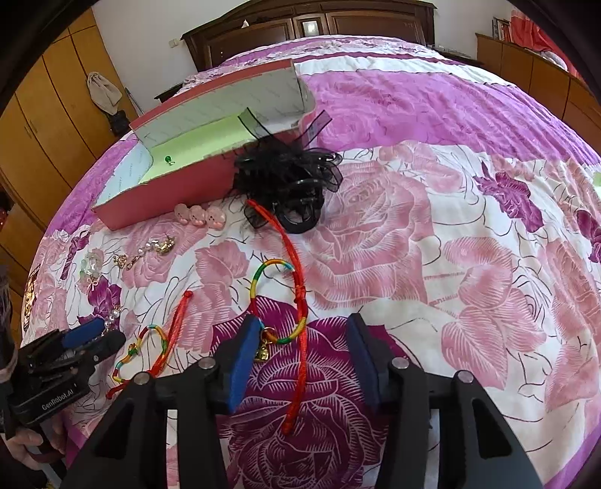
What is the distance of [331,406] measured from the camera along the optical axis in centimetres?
8.7

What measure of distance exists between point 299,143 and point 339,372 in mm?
151

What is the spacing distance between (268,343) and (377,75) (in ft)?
1.699

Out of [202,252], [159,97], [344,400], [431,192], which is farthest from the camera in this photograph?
[159,97]

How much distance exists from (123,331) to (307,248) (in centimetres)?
16.2

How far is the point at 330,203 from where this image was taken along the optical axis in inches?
6.39

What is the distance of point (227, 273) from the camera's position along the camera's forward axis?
14.5 centimetres

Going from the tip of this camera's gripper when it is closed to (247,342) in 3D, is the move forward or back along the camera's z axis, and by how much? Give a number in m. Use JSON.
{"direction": "back", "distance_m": 0.038}

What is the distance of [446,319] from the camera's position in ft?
0.306

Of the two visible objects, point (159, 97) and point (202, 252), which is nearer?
point (202, 252)

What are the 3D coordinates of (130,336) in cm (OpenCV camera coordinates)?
(-13.2, 5.8, 13.6)

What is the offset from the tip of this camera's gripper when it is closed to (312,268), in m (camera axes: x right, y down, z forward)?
(0.005, -0.033, 0.006)

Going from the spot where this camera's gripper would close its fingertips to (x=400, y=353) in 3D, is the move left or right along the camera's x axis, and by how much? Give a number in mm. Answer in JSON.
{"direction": "right", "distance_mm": 43}

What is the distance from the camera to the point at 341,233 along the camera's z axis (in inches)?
5.60

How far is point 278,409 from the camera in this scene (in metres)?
0.091

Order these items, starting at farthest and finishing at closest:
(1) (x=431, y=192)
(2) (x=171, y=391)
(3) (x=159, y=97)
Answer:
(3) (x=159, y=97) → (1) (x=431, y=192) → (2) (x=171, y=391)

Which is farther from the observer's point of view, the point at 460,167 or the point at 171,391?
the point at 460,167

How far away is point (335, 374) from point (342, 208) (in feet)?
0.349

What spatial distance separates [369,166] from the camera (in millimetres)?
176

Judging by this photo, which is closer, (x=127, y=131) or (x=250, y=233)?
(x=250, y=233)

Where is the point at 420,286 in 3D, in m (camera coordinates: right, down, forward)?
(0.063, 0.013, 0.110)

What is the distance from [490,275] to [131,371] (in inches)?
9.51

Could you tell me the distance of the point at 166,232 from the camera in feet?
0.634

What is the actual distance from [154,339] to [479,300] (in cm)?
20.2

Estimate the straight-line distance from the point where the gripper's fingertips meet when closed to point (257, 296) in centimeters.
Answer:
3.1

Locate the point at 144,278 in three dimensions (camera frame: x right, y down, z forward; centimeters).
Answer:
(-13.7, 1.5, 16.6)

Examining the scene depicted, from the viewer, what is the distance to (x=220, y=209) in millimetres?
183
